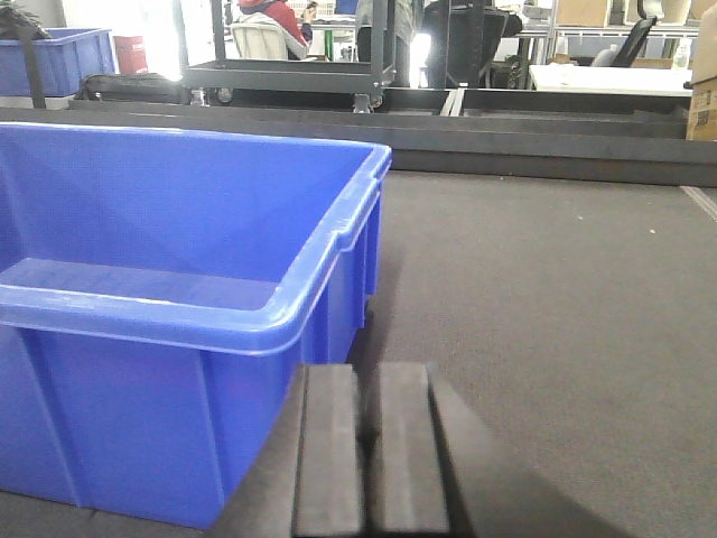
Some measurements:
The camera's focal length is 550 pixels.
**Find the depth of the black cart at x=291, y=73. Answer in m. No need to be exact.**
1.71 metres.

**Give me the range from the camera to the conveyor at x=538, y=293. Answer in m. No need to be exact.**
0.64 metres.

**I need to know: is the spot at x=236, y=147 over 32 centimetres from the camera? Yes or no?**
Yes.

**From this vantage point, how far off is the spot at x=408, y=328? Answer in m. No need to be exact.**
0.57 metres.

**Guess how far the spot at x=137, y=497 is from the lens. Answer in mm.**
353 millimetres.

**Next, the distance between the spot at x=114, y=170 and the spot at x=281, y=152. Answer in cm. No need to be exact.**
19 centimetres.

